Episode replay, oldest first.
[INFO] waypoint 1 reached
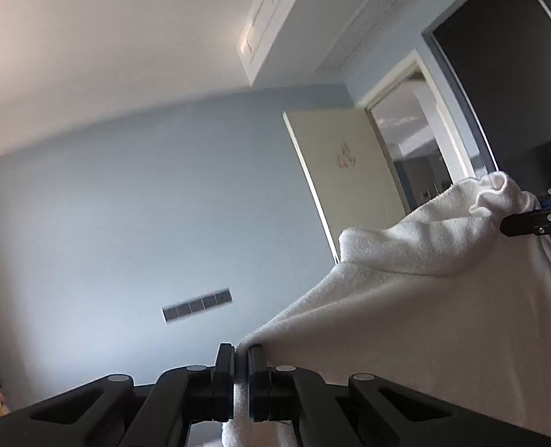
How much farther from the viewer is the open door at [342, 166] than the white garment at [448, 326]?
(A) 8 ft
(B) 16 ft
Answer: A
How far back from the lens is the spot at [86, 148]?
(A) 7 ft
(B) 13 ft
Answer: A
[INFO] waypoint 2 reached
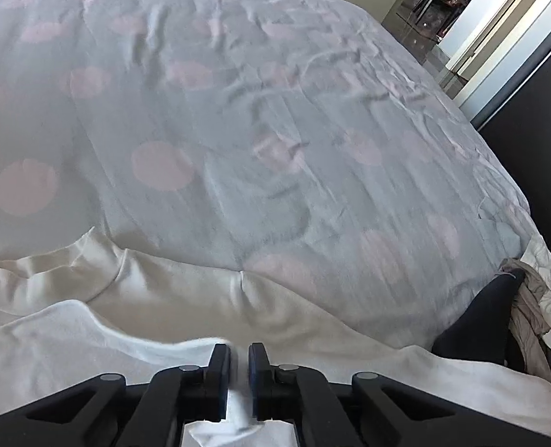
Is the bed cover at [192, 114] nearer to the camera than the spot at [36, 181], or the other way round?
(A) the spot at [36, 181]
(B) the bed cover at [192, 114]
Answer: A
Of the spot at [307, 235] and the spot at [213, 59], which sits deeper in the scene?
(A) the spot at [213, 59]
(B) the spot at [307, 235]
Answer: A
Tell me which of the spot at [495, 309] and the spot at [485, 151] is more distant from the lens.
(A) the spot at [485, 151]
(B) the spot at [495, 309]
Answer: A
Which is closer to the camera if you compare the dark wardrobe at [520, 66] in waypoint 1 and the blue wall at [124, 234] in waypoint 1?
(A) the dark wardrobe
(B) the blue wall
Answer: A
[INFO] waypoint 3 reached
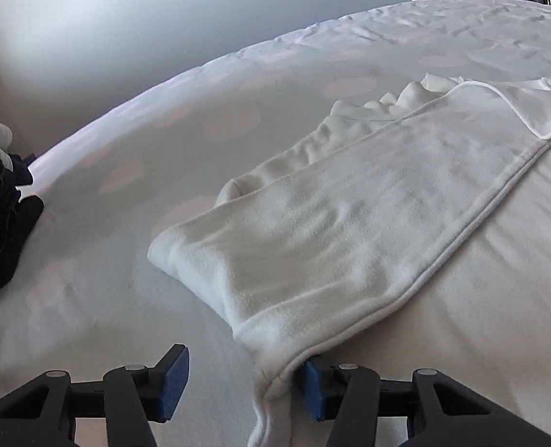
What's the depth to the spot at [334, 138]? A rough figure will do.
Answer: 1 ft
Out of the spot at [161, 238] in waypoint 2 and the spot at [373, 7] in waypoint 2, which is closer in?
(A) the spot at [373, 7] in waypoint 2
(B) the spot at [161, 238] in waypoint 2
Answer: B
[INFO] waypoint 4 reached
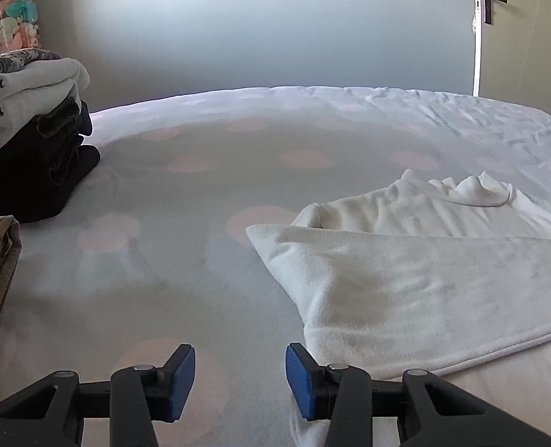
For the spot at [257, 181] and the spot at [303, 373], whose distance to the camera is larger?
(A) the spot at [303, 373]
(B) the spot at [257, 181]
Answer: B
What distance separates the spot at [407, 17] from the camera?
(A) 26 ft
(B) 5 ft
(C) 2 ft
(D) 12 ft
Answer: B
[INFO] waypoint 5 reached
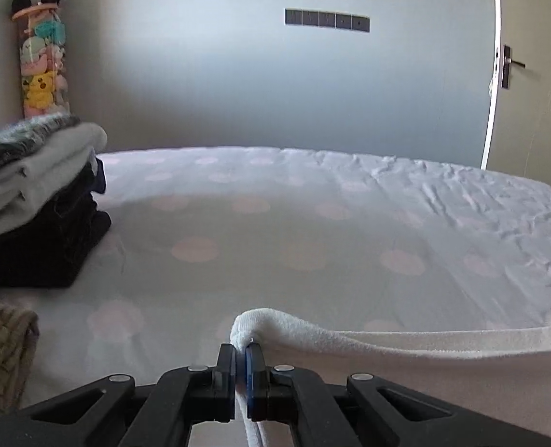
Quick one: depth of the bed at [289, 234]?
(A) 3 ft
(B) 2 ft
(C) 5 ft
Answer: B
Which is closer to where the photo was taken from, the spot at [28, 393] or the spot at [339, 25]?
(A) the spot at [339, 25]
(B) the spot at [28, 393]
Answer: B
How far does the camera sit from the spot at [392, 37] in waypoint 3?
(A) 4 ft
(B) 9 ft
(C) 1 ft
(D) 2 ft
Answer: D
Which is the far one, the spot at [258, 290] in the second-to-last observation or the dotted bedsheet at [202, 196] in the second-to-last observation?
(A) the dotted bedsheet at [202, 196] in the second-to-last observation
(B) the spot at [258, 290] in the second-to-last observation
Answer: A
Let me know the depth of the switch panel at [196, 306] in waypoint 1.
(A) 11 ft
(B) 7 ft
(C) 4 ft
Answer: B
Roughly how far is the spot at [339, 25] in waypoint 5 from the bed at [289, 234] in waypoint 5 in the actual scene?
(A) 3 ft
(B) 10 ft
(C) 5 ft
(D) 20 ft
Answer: C
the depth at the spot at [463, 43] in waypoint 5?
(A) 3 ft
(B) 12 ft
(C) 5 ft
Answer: C
